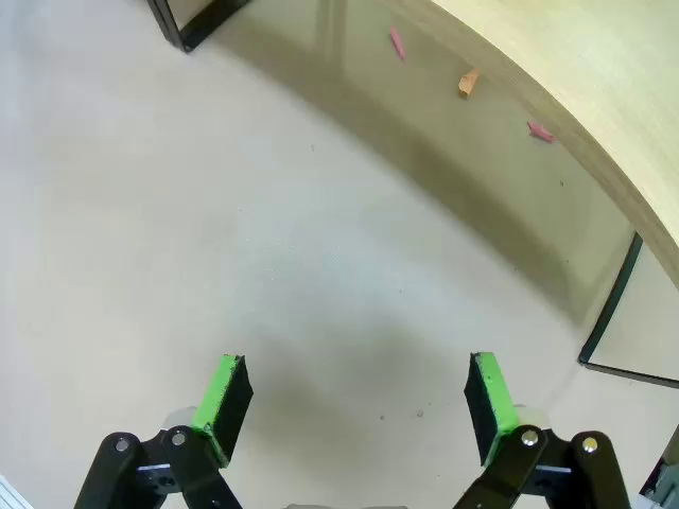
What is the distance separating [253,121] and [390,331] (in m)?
0.171

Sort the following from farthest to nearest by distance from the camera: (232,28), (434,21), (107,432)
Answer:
(232,28) → (107,432) → (434,21)

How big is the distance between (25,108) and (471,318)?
404 mm

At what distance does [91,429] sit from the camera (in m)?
0.220

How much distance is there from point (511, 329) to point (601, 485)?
0.201 meters

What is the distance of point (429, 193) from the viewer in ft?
0.845

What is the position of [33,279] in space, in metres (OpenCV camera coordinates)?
(-0.233, 0.013, 0.224)

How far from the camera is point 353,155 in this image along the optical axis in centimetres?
25.4

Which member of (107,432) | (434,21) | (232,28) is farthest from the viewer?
(232,28)

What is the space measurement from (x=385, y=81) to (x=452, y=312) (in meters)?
0.174

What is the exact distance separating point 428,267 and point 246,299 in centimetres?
12.2

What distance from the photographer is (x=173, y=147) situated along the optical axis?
0.242 metres

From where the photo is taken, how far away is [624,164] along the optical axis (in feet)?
0.311

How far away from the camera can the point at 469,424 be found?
248mm

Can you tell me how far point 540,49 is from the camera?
0.094m

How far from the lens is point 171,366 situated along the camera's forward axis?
23.1 centimetres

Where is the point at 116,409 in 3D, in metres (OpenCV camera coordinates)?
(-0.159, 0.105, 0.224)

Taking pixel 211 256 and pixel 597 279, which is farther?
pixel 597 279

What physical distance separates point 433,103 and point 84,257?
0.279 meters

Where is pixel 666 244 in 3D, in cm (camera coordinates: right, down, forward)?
(11.8, -0.6, 10.2)

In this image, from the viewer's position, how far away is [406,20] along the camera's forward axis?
0.884 feet

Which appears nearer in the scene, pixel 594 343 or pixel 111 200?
pixel 111 200
